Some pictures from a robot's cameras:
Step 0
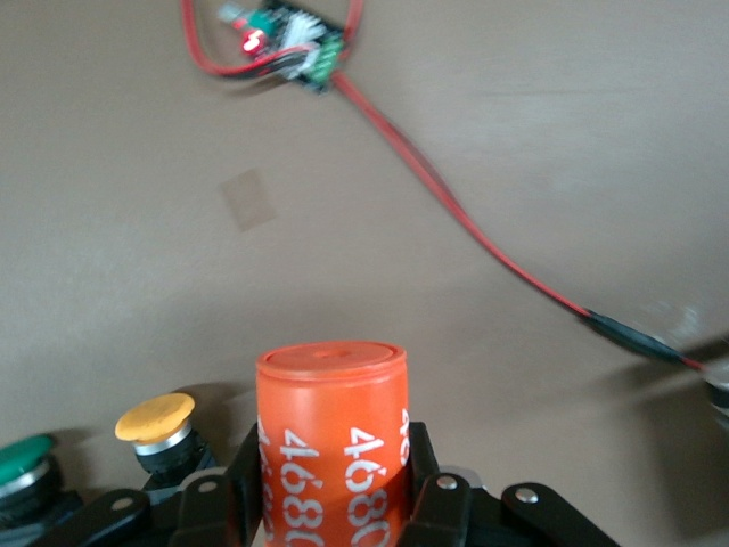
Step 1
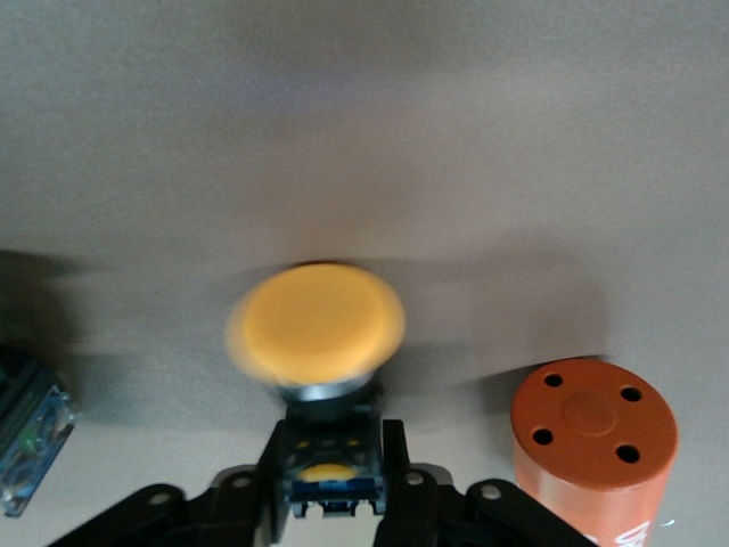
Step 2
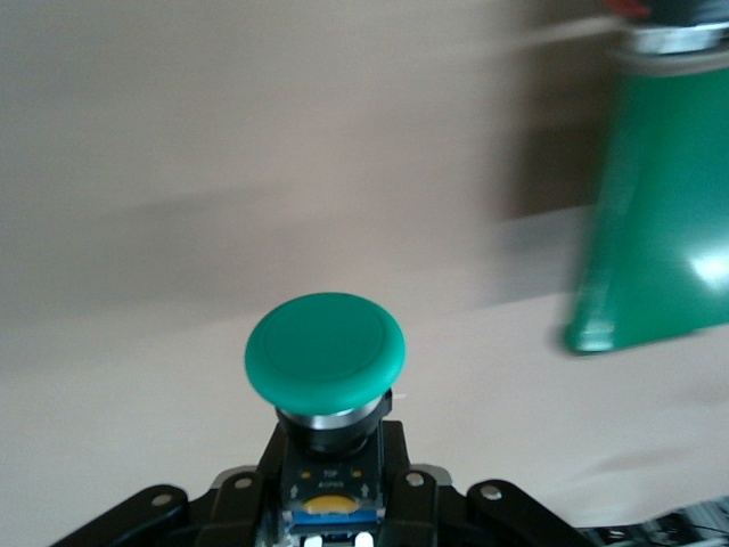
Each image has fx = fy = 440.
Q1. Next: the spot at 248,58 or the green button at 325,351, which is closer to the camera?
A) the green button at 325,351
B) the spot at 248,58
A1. A) the green button at 325,351

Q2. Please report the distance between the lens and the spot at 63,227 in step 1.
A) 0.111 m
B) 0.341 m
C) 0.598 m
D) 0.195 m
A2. A) 0.111 m

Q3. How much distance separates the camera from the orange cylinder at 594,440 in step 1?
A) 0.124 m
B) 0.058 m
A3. A) 0.124 m

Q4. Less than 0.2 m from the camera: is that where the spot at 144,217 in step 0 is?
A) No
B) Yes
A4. A) No

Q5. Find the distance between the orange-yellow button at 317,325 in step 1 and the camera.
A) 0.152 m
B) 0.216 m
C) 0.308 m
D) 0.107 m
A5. D) 0.107 m

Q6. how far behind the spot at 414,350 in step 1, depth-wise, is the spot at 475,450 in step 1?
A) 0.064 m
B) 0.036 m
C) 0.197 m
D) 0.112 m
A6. B) 0.036 m

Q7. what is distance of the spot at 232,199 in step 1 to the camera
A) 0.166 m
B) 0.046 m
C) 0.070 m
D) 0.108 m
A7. D) 0.108 m

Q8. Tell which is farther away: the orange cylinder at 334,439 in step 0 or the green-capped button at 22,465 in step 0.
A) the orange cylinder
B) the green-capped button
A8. B) the green-capped button

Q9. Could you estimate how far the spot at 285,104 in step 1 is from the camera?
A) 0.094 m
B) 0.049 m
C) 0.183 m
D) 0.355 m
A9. A) 0.094 m

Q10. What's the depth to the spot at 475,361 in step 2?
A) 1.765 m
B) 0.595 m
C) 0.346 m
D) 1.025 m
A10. C) 0.346 m

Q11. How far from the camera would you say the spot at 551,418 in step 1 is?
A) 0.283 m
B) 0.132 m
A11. B) 0.132 m

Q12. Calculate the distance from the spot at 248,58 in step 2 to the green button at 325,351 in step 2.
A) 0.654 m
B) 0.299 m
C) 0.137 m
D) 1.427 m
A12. C) 0.137 m

